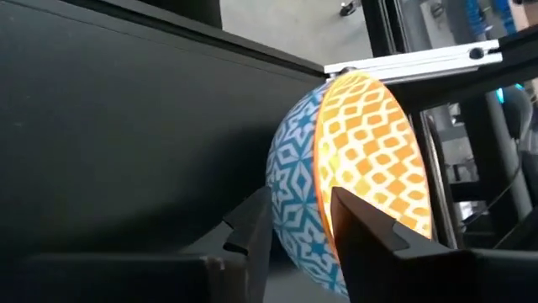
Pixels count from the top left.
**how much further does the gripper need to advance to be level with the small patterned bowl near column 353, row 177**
Roughly 7.5 centimetres.

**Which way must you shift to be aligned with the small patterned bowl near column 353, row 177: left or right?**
Right.

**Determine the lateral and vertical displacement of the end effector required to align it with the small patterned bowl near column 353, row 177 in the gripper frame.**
Right by 4.7 centimetres / down by 2.6 centimetres.

